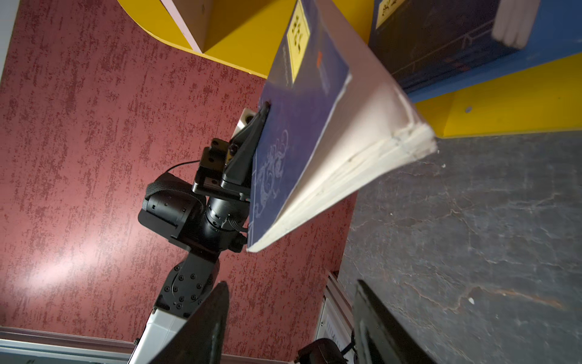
Q: To narrow the gap between the book at pixel <433, 39> and the yellow label at pixel <298, 33> by nudging only the yellow label at pixel <298, 33>, which side of the yellow label at pixel <298, 33> do you touch, left or right, in the camera's view?
A: Left
Q: If the robot exchanged the positions of the yellow label at pixel <298, 33> and the book at pixel <433, 39>, would the yellow label at pixel <298, 33> appear on the right or left of the book at pixel <433, 39>?
A: Right
